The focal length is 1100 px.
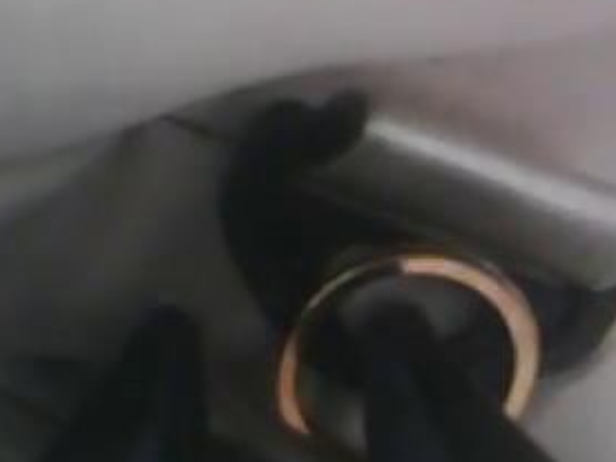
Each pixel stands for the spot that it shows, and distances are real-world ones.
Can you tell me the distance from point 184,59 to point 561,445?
0.066 m

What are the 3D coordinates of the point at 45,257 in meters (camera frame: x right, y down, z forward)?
(-0.026, 0.003, 0.109)

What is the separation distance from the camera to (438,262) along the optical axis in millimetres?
109

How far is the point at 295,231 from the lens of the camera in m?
0.110

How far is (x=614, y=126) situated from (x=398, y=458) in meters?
0.045

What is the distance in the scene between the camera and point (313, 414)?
11.7cm

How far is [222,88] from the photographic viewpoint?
101mm

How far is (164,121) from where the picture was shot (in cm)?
10.7

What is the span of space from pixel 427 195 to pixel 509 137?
0.012 m

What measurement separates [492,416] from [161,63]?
0.041 m

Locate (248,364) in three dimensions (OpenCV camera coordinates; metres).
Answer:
(-0.006, 0.014, 0.117)

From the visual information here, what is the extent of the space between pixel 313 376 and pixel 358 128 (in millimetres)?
27

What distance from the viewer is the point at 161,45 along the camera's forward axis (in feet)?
0.306

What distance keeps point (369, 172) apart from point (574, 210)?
0.82 inches

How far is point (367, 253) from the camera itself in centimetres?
11.0

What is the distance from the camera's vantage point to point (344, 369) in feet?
0.381

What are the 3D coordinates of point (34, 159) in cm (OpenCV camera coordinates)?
(-2.5, -0.7, 10.1)

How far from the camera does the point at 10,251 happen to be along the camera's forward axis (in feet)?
0.352
